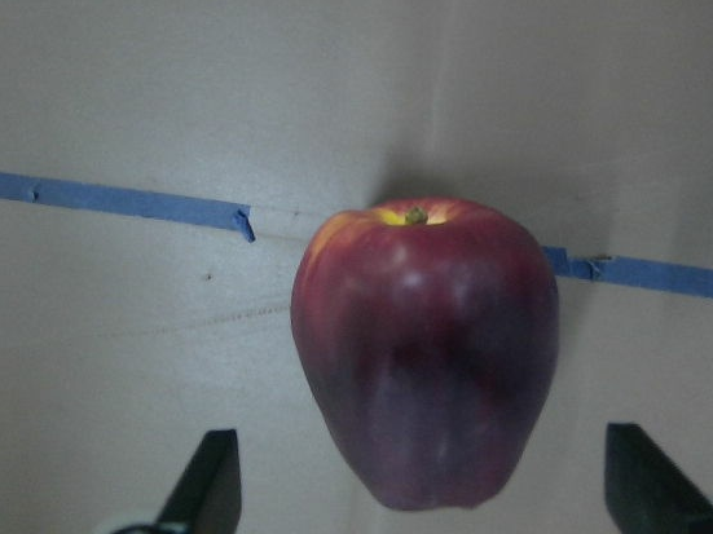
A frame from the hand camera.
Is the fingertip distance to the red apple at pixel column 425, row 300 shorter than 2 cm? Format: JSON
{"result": false}
